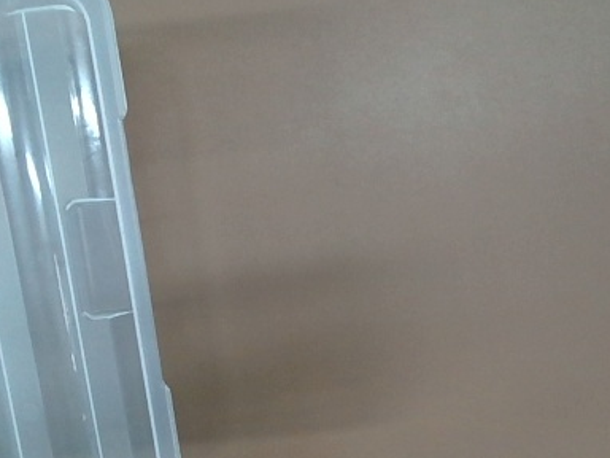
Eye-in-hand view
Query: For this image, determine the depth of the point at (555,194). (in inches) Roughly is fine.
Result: 23 in
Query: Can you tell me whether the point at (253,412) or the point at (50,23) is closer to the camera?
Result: the point at (50,23)
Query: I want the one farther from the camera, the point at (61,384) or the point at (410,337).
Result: the point at (410,337)
